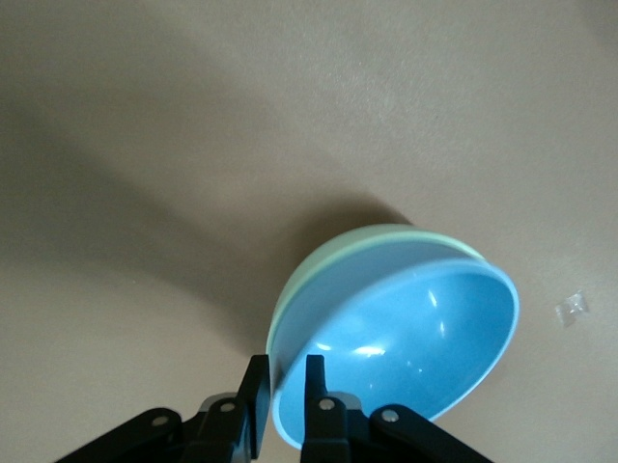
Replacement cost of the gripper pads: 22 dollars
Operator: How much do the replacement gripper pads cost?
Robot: 22 dollars
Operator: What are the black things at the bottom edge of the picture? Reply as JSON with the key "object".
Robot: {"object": "gripper fingers"}
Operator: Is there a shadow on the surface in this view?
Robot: Yes, there is.
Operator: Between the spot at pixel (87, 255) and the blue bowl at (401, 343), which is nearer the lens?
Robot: spot at pixel (87, 255)
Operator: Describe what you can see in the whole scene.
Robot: A blue bowl is tilted against a pale green bowl on a plain beige-grey surface, with your black gripper fingers reaching in from the bottom. A dark shadow spreads out to the left of the bowls, and a small clear scrap that looks like tape lies to the right.
